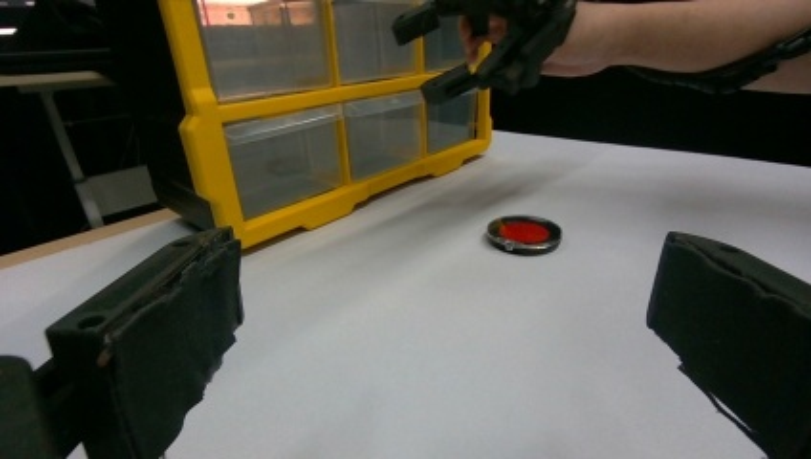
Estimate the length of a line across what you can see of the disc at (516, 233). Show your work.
Physical size ≈ 5.7 cm
Opposite edges: (486, 230), (558, 239)
Size in pixels = √((558 − 486)² + (239 − 230)²) = 73 px
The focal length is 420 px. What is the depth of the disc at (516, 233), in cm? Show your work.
Depth = focal length × physical size / size in pixels = 420 × 5.7 / 73 = 32.8 cm
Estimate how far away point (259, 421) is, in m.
0.193
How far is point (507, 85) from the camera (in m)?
0.307
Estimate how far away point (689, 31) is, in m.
0.343
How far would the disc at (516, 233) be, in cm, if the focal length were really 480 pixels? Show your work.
Depth = focal length × physical size / size in pixels = 480 × 5.7 / 73 = 37.5 cm
